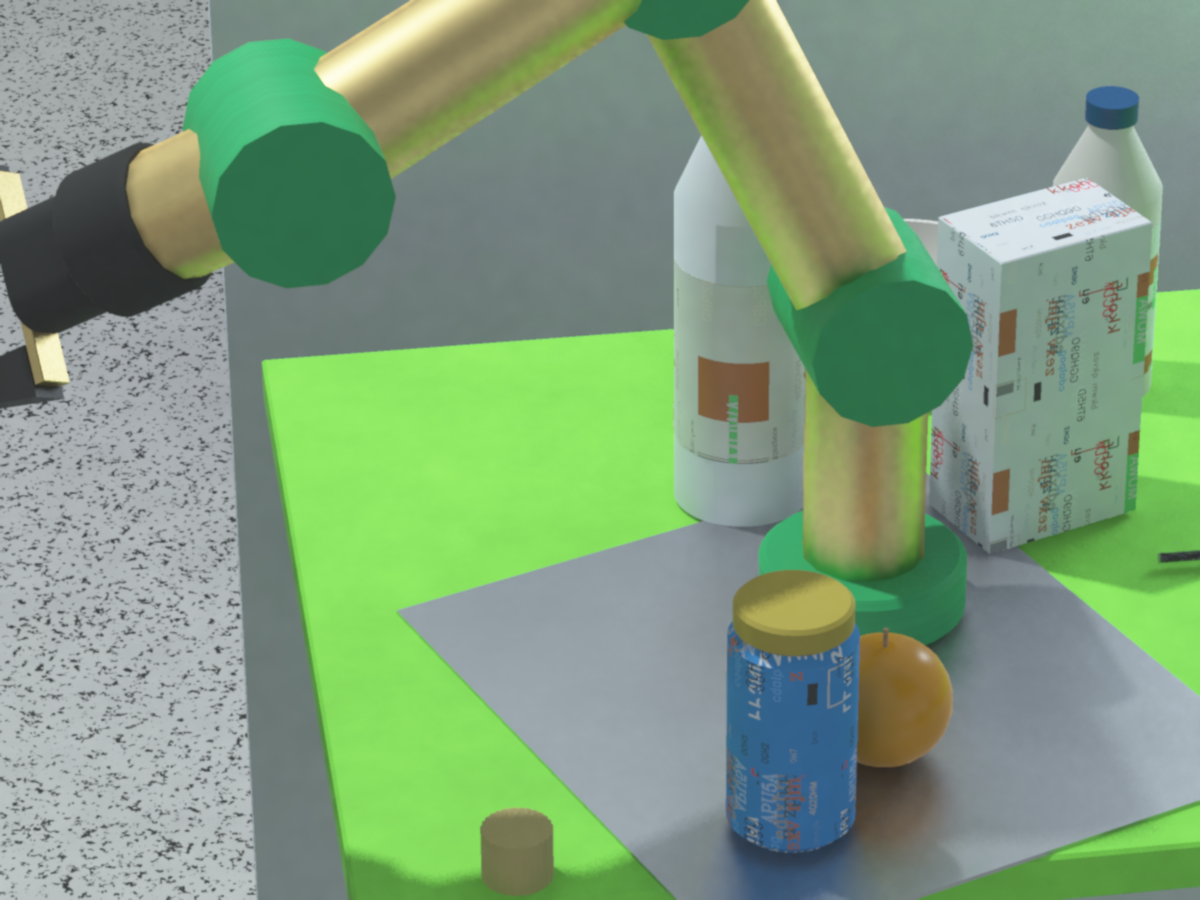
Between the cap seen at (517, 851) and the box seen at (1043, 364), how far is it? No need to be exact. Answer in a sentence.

Going straight from the box seen at (1043, 364) to the cap seen at (517, 851) covers 0.4 meters.

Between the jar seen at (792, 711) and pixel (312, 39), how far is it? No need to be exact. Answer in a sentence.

Going straight from pixel (312, 39) to the jar seen at (792, 711) covers 0.8 meters.

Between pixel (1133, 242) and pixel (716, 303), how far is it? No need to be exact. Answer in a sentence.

Going straight from pixel (716, 303) to pixel (1133, 242) covers 0.2 meters.

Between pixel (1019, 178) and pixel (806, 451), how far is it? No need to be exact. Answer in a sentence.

Going straight from pixel (806, 451) to pixel (1019, 178) covers 0.6 meters.

